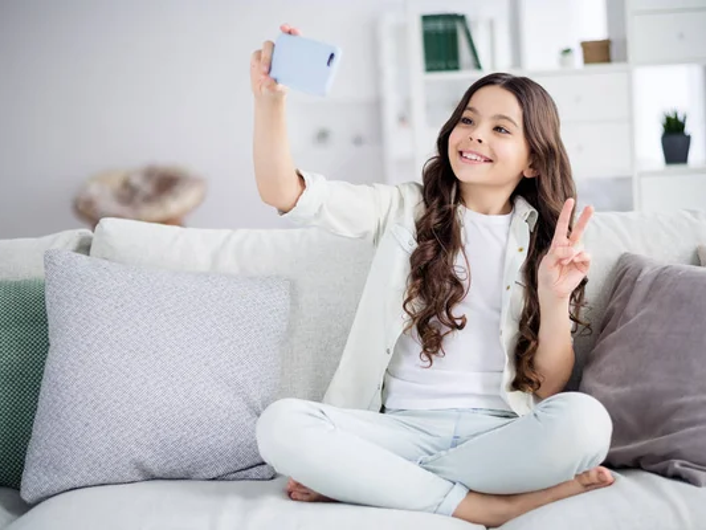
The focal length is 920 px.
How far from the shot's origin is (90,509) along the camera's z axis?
1485mm

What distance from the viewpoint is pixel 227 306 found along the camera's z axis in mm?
1781

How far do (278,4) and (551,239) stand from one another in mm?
3850

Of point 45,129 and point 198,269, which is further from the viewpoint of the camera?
point 45,129

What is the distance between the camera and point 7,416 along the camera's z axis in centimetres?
173

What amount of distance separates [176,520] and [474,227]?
833 millimetres

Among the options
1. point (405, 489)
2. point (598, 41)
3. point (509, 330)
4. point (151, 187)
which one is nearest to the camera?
point (405, 489)

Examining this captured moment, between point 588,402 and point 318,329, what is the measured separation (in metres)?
0.61

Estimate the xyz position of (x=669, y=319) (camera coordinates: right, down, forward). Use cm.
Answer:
(58, 10, 169)

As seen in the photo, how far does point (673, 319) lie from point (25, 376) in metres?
1.21

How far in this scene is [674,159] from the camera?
4209 mm

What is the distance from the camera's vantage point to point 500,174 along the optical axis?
6.04 feet

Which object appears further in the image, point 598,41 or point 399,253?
point 598,41

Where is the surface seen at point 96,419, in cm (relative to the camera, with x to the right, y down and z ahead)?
(-46, 27, 165)

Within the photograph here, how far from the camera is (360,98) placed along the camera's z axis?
534cm

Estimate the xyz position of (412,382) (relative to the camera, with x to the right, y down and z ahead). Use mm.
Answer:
(114, 225, 1772)

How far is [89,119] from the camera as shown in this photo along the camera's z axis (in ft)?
17.6

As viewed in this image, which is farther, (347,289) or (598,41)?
(598,41)

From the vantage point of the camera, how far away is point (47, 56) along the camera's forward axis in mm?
5357

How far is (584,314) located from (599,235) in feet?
0.59

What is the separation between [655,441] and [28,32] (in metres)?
4.73

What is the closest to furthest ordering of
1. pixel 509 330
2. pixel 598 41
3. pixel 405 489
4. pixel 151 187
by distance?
1. pixel 405 489
2. pixel 509 330
3. pixel 598 41
4. pixel 151 187

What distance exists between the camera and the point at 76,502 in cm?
153
